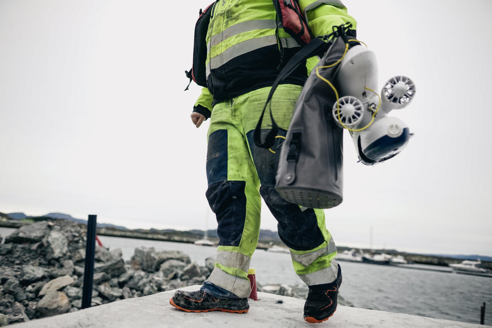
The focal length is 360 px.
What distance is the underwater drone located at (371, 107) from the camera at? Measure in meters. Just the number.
1.237
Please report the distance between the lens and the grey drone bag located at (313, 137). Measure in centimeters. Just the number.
122.7
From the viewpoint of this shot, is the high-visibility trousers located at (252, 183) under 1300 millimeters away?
no
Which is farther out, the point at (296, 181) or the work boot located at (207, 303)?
work boot located at (207, 303)
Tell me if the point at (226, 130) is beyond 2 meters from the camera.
no
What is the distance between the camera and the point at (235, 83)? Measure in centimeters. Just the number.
167.6
